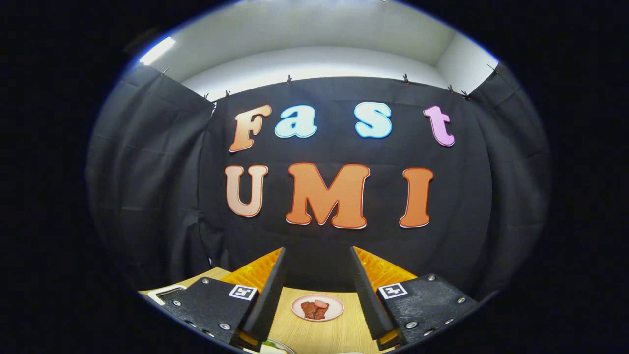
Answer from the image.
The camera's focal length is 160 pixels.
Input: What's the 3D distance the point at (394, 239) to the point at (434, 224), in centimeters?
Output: Straight line: 22 centimetres.
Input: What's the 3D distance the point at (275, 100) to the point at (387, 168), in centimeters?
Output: Straight line: 81 centimetres.
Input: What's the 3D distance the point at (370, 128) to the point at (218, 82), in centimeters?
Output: Straight line: 162 centimetres.
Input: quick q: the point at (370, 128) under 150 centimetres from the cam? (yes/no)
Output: Yes
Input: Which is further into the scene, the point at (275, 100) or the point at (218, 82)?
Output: The point at (218, 82) is more distant.
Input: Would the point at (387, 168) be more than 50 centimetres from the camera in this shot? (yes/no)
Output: Yes
